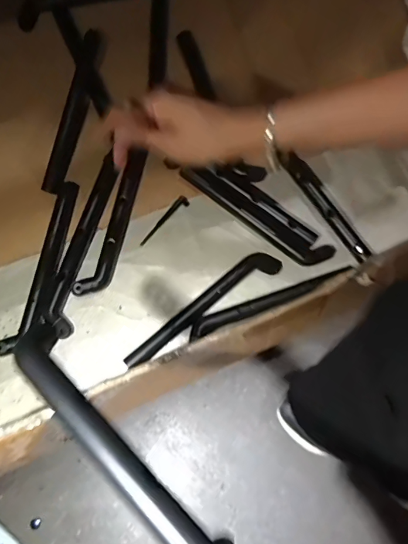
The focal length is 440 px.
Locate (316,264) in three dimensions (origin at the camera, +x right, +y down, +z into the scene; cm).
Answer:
(16.0, -1.0, 62.0)

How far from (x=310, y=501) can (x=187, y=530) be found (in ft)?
1.60

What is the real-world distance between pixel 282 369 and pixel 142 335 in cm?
26.2

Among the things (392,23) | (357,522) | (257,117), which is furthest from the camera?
(357,522)

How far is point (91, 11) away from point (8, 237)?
1.196 feet

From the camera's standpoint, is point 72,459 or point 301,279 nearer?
point 301,279

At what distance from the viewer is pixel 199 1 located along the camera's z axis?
659mm

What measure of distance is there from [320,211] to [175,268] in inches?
8.95

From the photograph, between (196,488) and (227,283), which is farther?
(196,488)

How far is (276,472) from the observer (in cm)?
66.8

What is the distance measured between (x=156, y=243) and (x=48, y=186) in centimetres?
17.3

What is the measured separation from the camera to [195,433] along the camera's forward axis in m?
0.69

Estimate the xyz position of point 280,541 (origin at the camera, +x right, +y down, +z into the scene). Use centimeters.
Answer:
(11.2, 39.4, 63.7)

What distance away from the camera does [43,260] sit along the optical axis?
60.8 centimetres

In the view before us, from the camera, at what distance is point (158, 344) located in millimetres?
579

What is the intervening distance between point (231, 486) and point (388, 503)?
0.744 ft

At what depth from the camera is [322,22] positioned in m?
0.62

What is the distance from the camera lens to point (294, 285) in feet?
2.01

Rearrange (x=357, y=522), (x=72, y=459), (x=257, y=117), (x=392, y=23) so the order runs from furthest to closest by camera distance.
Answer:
(x=72, y=459) → (x=357, y=522) → (x=392, y=23) → (x=257, y=117)

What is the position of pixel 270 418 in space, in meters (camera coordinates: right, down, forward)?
(0.105, 0.231, 0.689)

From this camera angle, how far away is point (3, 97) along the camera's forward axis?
66.5 cm

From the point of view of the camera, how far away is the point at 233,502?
0.66 metres

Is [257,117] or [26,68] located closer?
[257,117]
